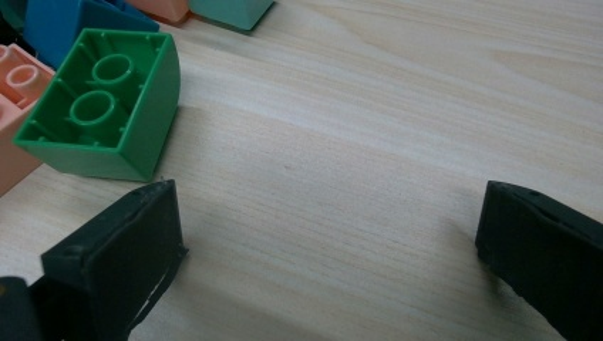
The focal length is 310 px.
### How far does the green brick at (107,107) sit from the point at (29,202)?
0.043 meters.

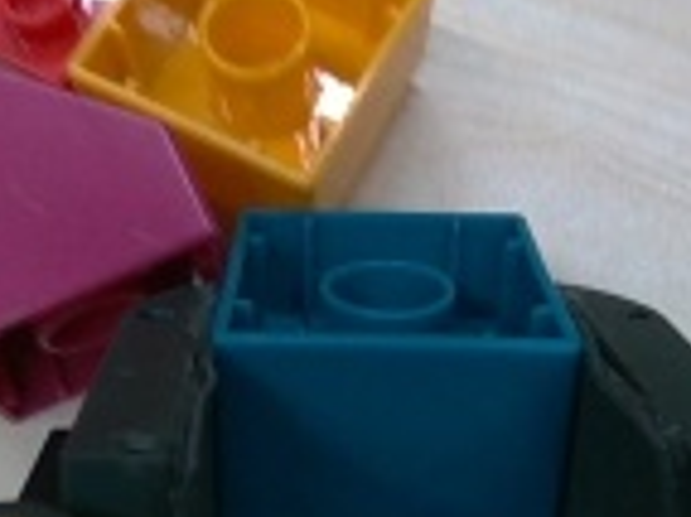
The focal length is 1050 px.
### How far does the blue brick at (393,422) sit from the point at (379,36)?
0.060 meters.

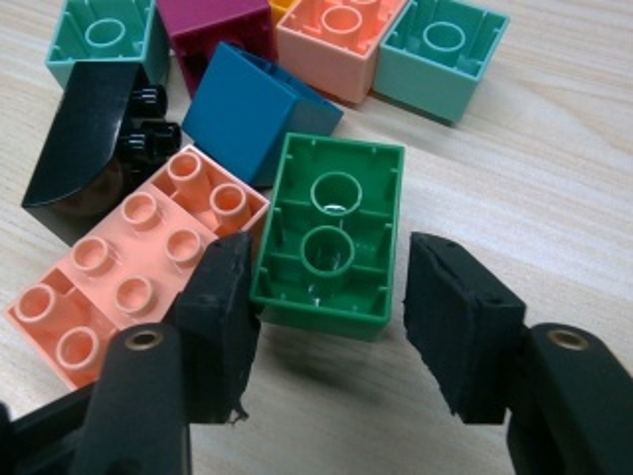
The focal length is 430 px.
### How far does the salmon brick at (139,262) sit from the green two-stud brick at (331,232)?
0.050 meters.

